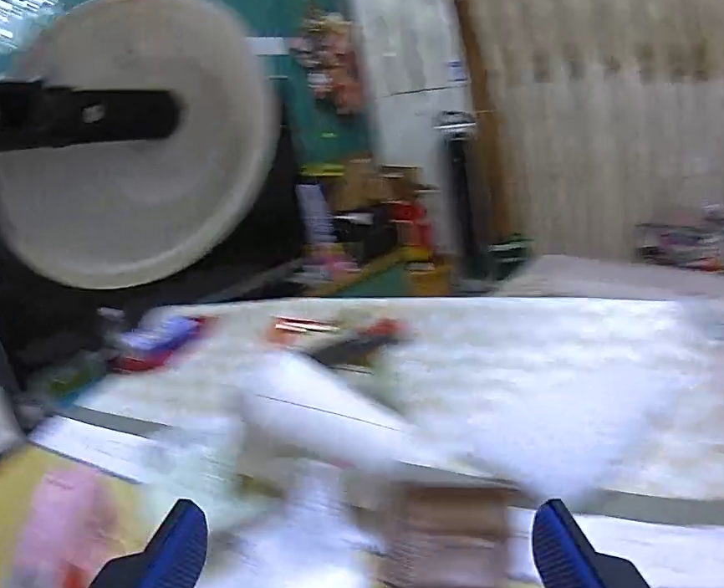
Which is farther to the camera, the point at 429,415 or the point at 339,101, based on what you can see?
the point at 339,101

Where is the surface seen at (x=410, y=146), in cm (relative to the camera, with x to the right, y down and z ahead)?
(24.9, -77.1, 260.1)

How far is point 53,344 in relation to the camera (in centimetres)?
143.9

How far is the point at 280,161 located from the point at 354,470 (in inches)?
78.62

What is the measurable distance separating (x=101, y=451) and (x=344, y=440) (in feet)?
0.891

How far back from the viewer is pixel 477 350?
44.0 centimetres

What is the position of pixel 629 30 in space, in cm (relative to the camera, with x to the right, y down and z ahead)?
(136.7, -144.3, 218.2)

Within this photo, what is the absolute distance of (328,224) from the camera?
2.213m

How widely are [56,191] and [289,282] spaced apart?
1.930 metres

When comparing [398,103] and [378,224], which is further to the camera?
[398,103]

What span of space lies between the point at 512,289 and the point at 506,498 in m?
2.031

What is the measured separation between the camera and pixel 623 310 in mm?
420

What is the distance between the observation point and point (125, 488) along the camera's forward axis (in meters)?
0.339

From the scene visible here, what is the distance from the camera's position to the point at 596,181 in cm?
258.5

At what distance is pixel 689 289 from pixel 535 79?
1.445 m

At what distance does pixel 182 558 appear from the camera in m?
0.086

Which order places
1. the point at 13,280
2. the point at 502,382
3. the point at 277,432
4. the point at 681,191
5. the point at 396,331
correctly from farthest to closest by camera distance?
the point at 681,191 > the point at 13,280 > the point at 502,382 > the point at 396,331 > the point at 277,432

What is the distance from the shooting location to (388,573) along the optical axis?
201mm

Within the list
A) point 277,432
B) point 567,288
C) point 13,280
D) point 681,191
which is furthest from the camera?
point 681,191

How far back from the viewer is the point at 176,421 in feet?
1.402

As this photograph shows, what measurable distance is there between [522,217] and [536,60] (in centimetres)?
92.8

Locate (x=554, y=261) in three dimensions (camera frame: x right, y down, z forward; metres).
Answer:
(0.971, -0.187, 2.488)
